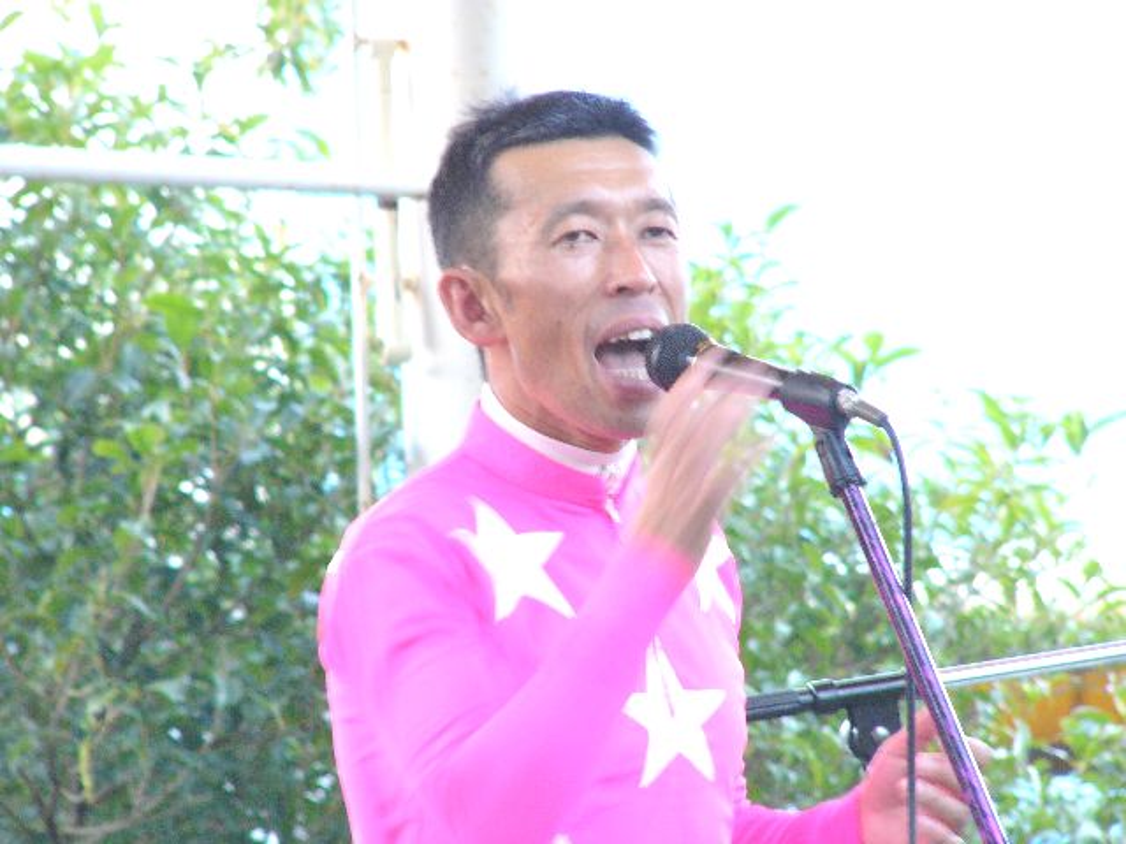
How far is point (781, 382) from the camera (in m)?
8.674
